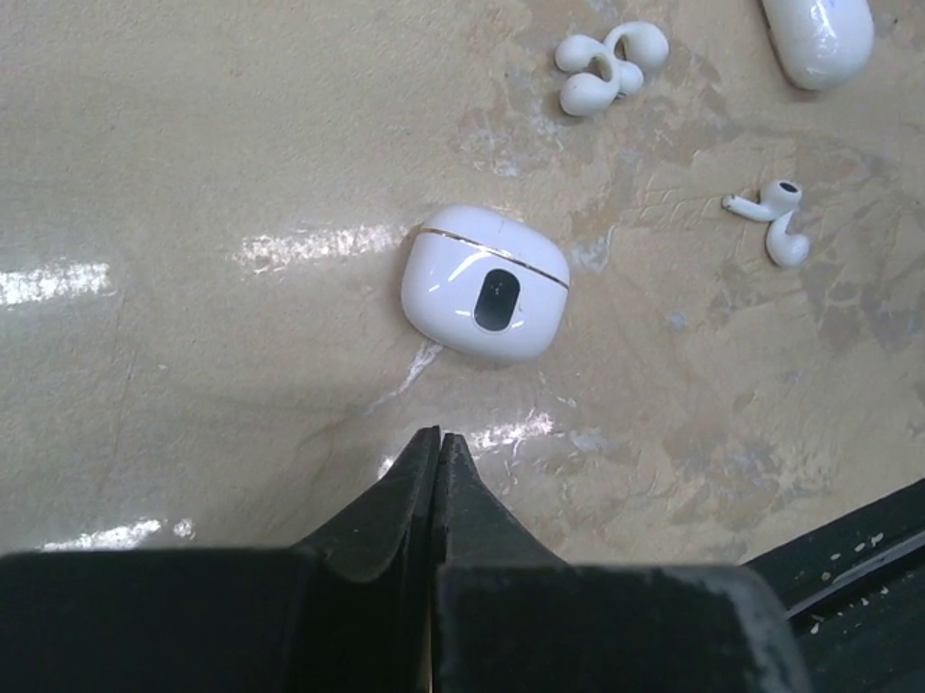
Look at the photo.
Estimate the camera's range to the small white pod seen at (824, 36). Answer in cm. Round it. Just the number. 23
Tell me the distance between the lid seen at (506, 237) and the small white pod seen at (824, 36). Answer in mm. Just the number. 170
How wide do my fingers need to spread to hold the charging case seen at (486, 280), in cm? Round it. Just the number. 5
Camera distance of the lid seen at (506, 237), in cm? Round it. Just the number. 17
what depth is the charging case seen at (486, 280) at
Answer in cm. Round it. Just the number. 17
